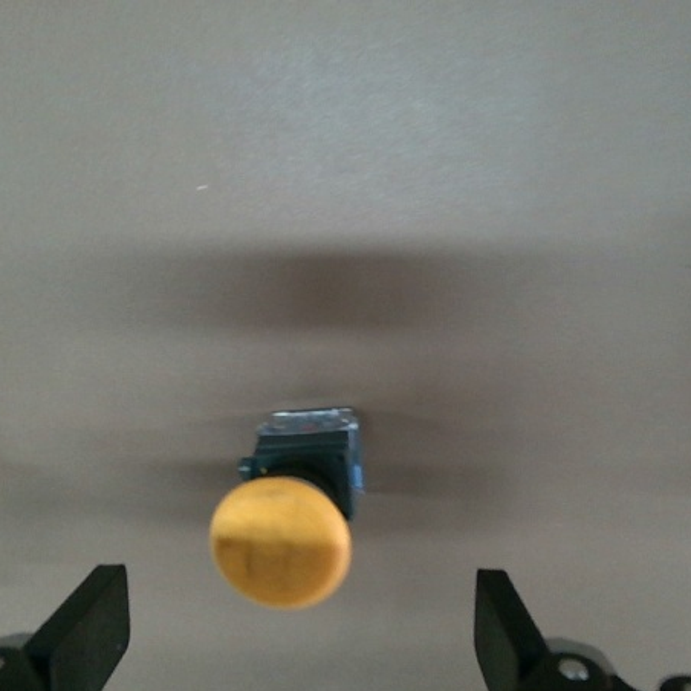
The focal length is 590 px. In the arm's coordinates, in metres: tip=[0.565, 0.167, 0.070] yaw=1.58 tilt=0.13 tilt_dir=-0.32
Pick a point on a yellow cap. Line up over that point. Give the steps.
Yellow cap: pixel (278, 534)
Going straight down, the gripper lands at: (307, 584)
Gap right in the picture ~ -0.007 m
Gap up in the picture ~ 0.016 m
Picture right, in the arm's axes = (cos(yaw), sin(yaw)) = (cos(1.58), sin(1.58)) = (-0.009, 1.000)
Picture up, in the arm's axes = (-sin(yaw), cos(yaw)) = (-1.000, -0.009)
Move = gap right * picture right + gap up * picture up = -0.007 * (-0.009, 1.000) + 0.016 * (-1.000, -0.009) = (-0.016, -0.007) m
New position = tip + move = (0.565, 0.167) + (-0.016, -0.007) = (0.549, 0.160) m
Distance to move = sqrt((-0.016)**2 + (-0.007)**2) = 0.017 m
Lined up before moving (within 0.02 m)? 0.017 < 0.02, so yes
